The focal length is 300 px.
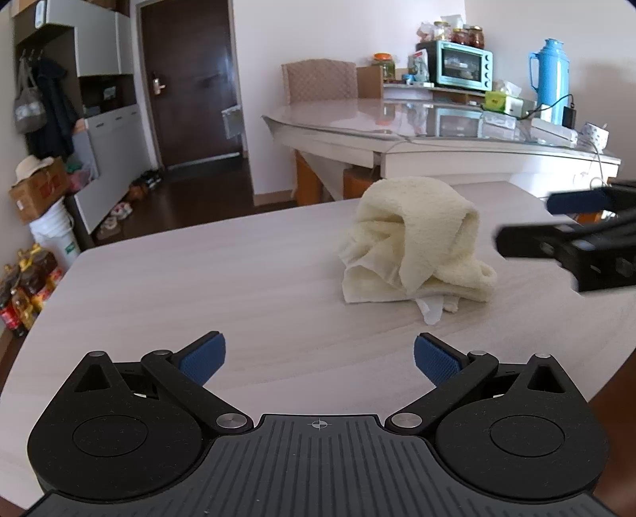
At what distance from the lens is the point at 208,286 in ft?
0.92

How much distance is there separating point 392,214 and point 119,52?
10.100 ft

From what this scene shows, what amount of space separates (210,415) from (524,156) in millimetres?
622

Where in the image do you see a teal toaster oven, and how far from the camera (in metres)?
[463,65], 1.349 metres

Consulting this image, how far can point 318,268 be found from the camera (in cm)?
29.8

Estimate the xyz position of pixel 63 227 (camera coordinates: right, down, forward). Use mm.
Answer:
(-1583, -217, 1334)

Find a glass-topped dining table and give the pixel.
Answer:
(437,123)

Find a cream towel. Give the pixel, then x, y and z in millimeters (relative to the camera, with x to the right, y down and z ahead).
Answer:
[413,246], at (71, -11, 213)

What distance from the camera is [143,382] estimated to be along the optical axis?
0.261 ft

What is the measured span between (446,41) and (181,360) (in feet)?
6.29

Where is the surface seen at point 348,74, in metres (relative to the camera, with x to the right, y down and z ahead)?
(0.172, -1.057, 1.429)

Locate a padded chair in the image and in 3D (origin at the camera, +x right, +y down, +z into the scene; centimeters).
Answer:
(320, 81), at (1.5, -99.1, 141.7)

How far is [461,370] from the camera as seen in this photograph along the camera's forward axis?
0.09m

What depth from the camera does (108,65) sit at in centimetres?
162.1

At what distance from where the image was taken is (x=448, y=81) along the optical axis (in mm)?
1392

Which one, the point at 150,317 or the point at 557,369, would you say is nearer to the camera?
the point at 557,369

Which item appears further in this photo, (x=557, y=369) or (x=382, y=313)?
(x=382, y=313)

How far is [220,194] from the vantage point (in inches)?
86.50

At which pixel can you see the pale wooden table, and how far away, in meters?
(198,286), 0.283 meters

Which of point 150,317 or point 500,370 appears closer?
point 500,370

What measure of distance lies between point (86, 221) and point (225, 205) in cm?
104.0

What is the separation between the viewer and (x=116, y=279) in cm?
30.1

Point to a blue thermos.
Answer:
(550, 76)
